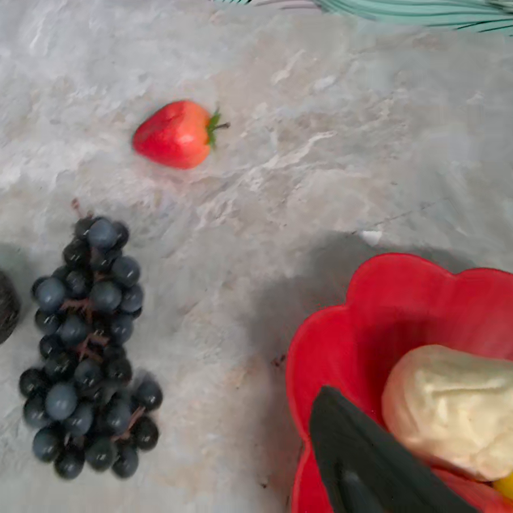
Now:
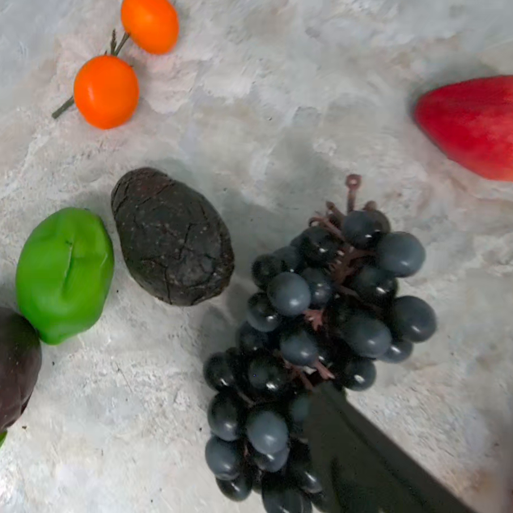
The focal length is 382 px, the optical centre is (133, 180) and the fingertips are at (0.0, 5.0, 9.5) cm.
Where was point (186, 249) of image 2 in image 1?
out of view
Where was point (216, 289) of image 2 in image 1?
[3, 319]
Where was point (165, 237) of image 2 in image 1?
out of view
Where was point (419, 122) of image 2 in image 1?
[139, 151]
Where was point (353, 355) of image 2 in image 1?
[111, 316]
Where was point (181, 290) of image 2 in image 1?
out of view
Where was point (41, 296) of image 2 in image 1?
out of view
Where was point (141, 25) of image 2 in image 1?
out of view
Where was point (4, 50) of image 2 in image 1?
out of view
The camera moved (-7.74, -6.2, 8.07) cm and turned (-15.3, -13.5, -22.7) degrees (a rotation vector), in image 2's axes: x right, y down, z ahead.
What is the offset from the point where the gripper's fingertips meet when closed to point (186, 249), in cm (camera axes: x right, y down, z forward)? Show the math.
Same point in image 1: out of view, so can't triangulate
Estimated depth ≈ 18.4 cm
Right of the camera ≈ 2.6 cm
Down from the camera ≈ 3.1 cm
Offset = (right, down, depth) - fingertips = (2.6, 3.1, 18.4) - (0.0, 5.0, 9.5) = (2.6, -1.9, 8.9) cm
Would closing now pinch that exact spot? no
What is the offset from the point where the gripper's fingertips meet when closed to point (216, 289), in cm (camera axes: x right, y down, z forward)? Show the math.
Same point in image 1: (3, 319)
Lens distortion: small
With the camera's turn undone = (3, 319) rotated by (15.3, 13.5, 22.7) degrees = (79, 171)
Parallax in x = 79 - 216 = -137 px
Pixels from centre = 79 - 133 = -54 px
Depth = (focal length · move right - pixels from centre · move ahead) / parallax = (382 · (-7.74) - (-54) · 8.07) / (-137) = (-2956.68 - (-435.78)) / (-137) = -2520.9 / (-137) = 18.4 cm
Right of the camera ≈ 4.0 cm
Down from the camera ≈ 4.9 cm
Offset = (right, down, depth) - fingertips = (4.0, 4.9, 18.4) - (0.0, 5.0, 9.5) = (4.0, -0.1, 8.9) cm
Would closing now pinch that exact spot? no
